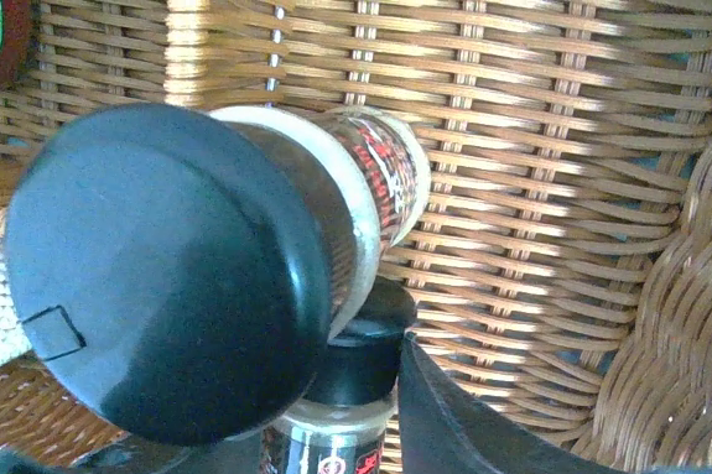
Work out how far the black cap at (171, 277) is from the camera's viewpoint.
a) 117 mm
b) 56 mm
b)
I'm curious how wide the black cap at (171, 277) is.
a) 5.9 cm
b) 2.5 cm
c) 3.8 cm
c)
